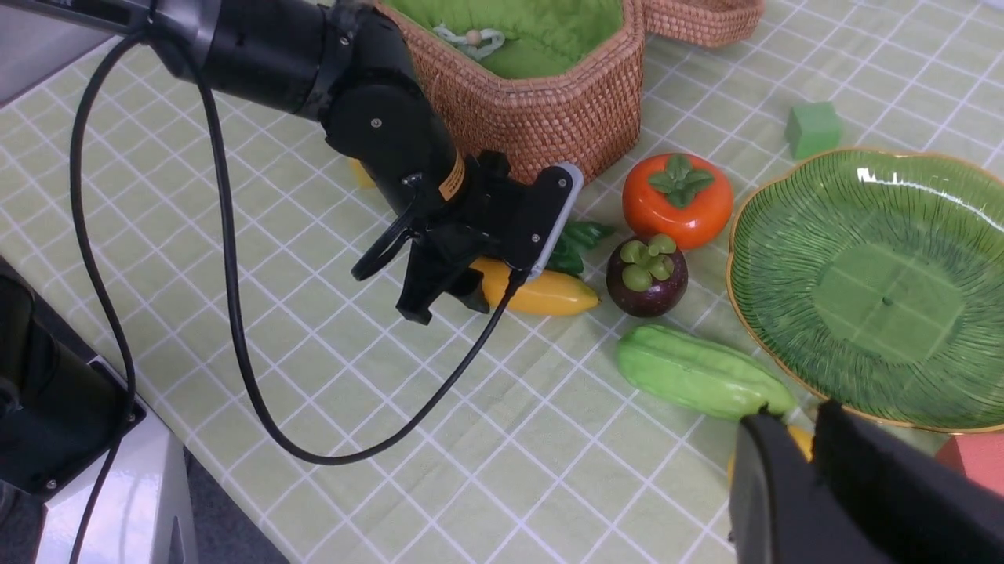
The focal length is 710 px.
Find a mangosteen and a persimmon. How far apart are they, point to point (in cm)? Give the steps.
Mangosteen: pixel (646, 265), depth ≈ 52.5 cm
Persimmon: pixel (678, 189), depth ≈ 55.6 cm
Difference in the image plane ≈ 6.8 cm
Depth difference = 55.6 − 52.5 = 3.1 cm
Distance = √(difference in the image plane² + depth difference²) = √(6.8² + 3.1²) = 7.5 cm
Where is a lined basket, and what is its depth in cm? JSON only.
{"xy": [559, 118], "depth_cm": 55.5}
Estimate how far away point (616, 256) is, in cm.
54.6
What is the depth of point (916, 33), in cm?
70.6
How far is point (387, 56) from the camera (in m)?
0.39
